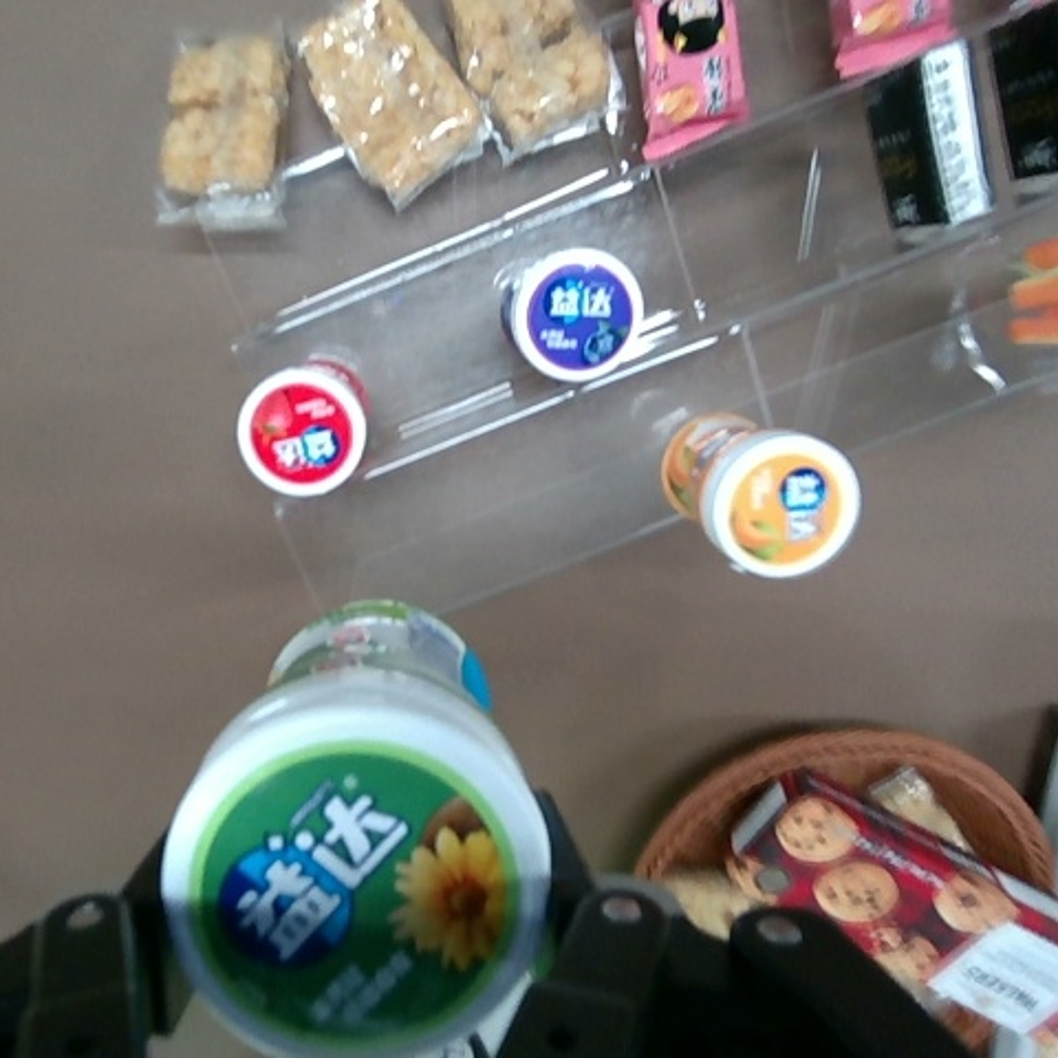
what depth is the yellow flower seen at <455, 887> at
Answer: 11.5 centimetres or so.
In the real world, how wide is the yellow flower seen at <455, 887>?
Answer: It's about 1.5 centimetres across.
